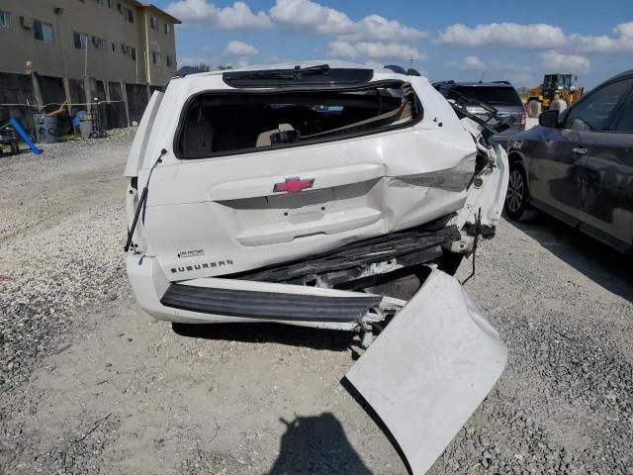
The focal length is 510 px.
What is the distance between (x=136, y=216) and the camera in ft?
9.93

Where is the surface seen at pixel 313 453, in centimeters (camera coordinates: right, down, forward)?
(-2, 115, 272)

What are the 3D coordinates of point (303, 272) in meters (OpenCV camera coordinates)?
(-0.09, 0.23, 3.28)

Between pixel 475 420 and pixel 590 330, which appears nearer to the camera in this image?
pixel 475 420

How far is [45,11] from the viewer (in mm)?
26641

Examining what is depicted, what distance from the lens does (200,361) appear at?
11.9ft

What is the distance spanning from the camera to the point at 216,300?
311 cm

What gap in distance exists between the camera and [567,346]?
12.0ft

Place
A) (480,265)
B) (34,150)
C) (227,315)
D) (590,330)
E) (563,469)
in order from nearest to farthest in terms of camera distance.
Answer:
(563,469) → (227,315) → (590,330) → (480,265) → (34,150)

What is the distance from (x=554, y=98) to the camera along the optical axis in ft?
102

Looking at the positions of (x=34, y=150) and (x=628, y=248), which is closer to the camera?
(x=628, y=248)

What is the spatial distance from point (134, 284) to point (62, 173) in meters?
9.78

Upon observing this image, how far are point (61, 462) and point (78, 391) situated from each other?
68 cm

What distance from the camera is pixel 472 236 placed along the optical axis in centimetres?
379

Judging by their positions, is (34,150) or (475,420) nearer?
(475,420)

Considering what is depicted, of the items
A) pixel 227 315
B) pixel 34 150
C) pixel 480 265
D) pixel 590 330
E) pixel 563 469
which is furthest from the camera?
pixel 34 150

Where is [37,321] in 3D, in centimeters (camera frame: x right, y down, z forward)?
(-229, 68, 417)

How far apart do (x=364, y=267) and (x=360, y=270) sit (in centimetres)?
3

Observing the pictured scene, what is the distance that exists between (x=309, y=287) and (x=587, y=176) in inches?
130

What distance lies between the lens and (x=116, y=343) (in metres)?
3.85

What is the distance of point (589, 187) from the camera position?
16.0 ft

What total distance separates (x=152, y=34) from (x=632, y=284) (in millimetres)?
43641

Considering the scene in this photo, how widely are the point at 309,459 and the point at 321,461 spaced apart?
0.07 meters
